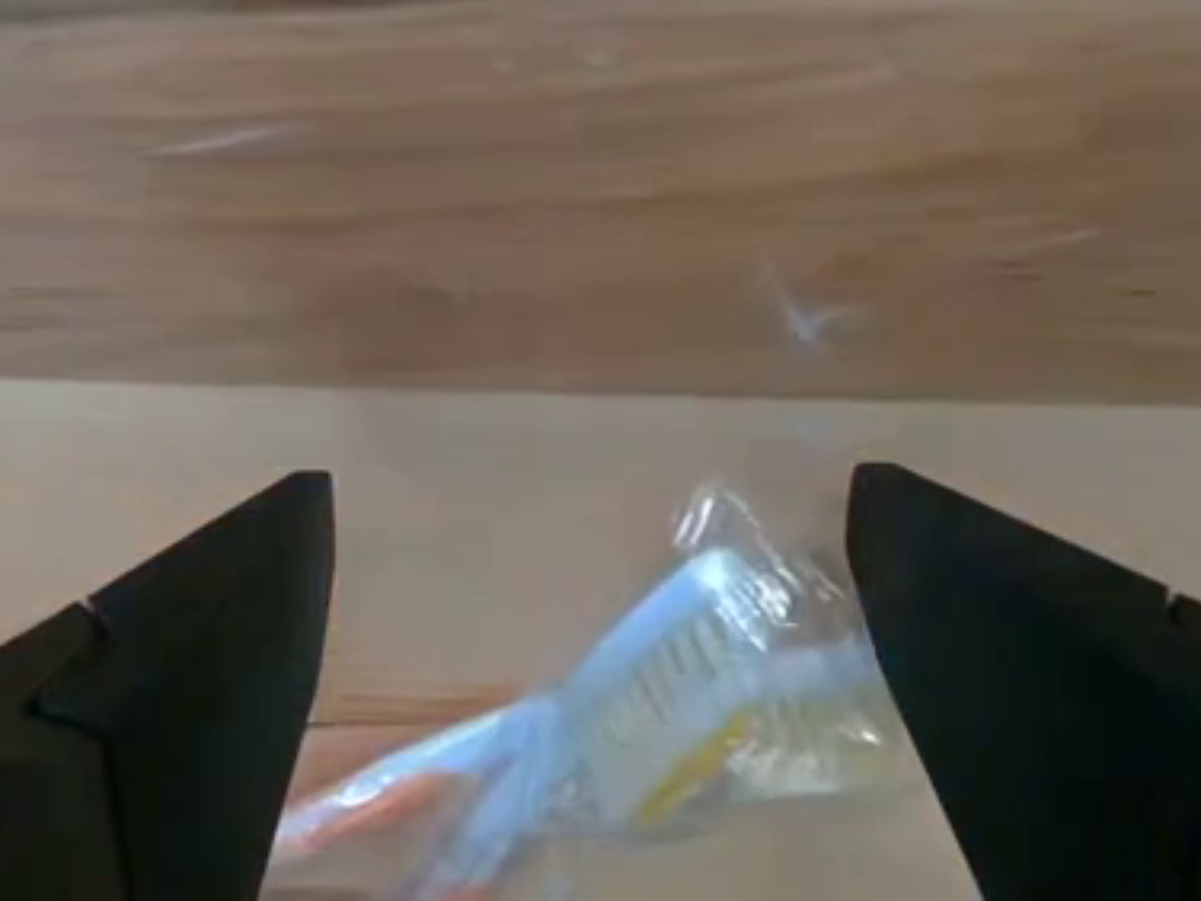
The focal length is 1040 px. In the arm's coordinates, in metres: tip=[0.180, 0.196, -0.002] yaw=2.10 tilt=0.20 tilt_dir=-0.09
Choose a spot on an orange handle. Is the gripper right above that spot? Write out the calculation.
Orange handle: at (381, 809)
Going straight down, the gripper lands at: (617, 436)
Offset right in the image ≈ -0.031 m
Offset up in the image ≈ -0.067 m
Image right, in the arm's axes = (cos(yaw), sin(yaw)) = (cos(2.10), sin(2.10)) = (-0.505, 0.863)
Image up, in the arm's axes = (-sin(yaw), cos(yaw)) = (-0.863, -0.505)
Move = offset right × image right + offset up × image up = -0.031 × (-0.505, 0.863) + (-0.067) × (-0.863, -0.505) = (0.073, 0.007) m
New position = tip + move = (0.180, 0.196) + (0.073, 0.007) = (0.253, 0.203) m
Distance to move = √(0.073² + 0.007²) = 0.073 m
Lined up (within 0.02 m)? 0.073 ≥ 0.02, so no
